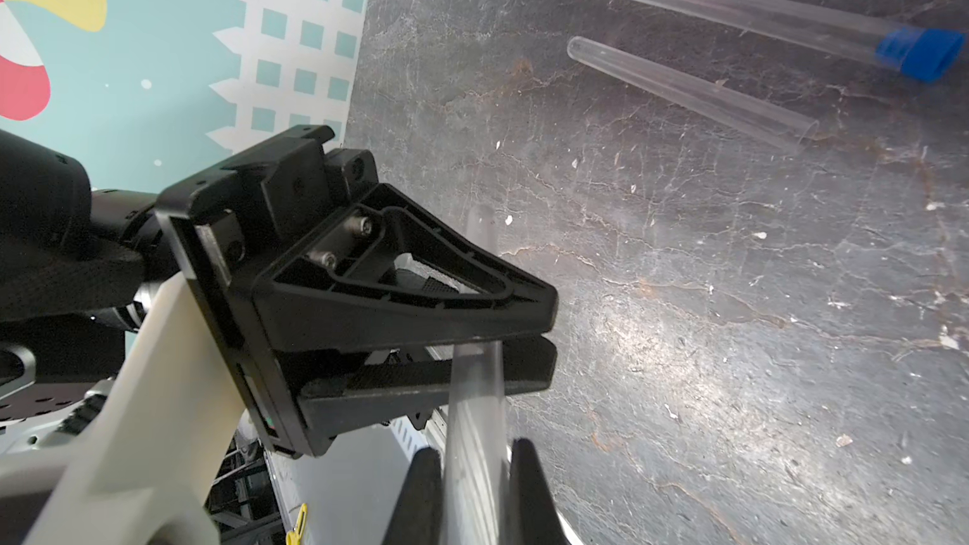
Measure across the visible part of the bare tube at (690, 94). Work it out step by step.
Real size ~ 14.4 cm
Opposite edges: (567, 49), (802, 136)
Apparent size = sqrt((802 - 567)**2 + (136 - 49)**2) = 251 px
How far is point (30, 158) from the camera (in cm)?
13.5
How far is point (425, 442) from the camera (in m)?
0.43
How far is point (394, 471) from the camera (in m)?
0.48
